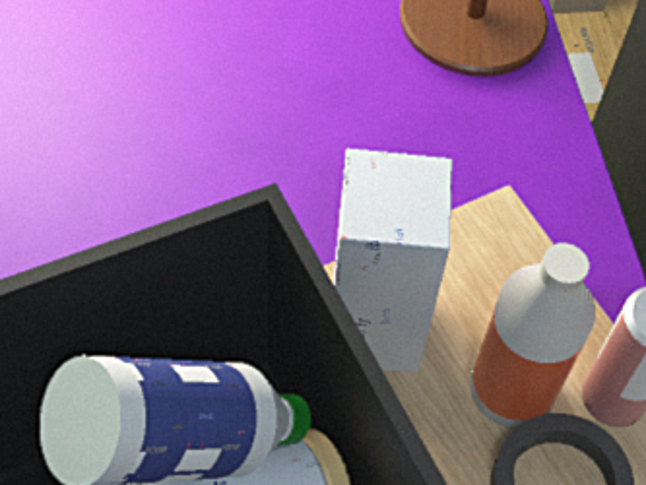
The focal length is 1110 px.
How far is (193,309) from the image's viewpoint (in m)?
0.743

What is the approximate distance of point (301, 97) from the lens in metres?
1.013

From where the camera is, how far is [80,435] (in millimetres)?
569

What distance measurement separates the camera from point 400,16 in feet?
3.481

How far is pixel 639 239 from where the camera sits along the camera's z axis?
172.4cm

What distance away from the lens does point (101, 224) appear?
929 millimetres

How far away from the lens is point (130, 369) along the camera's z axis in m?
0.573
